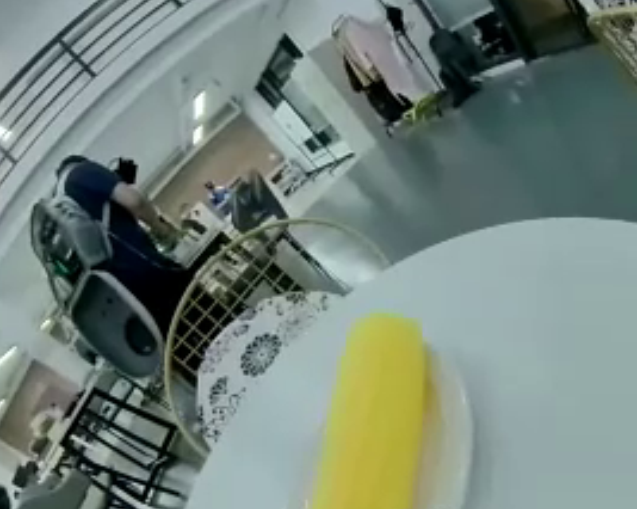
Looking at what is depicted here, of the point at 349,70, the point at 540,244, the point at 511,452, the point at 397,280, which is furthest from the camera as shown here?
the point at 349,70

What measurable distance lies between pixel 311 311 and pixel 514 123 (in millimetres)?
2449

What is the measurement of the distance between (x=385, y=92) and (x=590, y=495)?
4.705 meters

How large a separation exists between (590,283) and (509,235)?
0.289 feet

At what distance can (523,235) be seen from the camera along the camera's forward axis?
0.783ft

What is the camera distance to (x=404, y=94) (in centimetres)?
404.3

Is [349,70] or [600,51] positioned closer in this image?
[600,51]

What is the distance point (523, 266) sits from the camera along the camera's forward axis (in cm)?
21.7

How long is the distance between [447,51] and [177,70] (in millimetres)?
3172

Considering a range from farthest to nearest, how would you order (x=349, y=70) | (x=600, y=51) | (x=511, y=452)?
(x=349, y=70), (x=600, y=51), (x=511, y=452)

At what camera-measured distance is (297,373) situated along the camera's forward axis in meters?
0.342

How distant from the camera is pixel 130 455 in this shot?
8.503 feet

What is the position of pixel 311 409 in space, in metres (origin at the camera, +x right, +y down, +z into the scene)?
(-0.010, 0.126, 0.286)

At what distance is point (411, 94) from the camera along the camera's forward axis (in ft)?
13.083

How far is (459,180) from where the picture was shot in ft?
7.902

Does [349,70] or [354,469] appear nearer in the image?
[354,469]

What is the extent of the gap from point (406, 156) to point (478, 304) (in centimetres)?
351.5

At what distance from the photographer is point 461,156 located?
2638mm

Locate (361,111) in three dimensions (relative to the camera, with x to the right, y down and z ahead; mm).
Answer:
(497, -1879, 4799)

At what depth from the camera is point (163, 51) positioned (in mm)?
4221

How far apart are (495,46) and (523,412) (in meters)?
4.346

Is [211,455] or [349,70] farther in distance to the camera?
[349,70]

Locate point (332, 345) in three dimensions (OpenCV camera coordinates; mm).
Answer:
(11, 82, 328)
